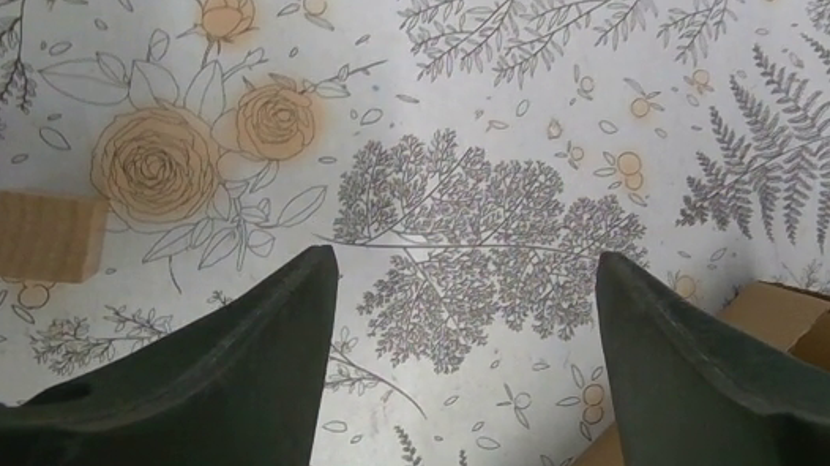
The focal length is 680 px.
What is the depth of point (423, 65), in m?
0.253
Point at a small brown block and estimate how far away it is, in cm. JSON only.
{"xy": [46, 226], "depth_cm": 19.1}
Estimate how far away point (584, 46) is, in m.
0.276
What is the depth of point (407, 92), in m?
0.252
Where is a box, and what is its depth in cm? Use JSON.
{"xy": [803, 321], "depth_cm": 25.7}
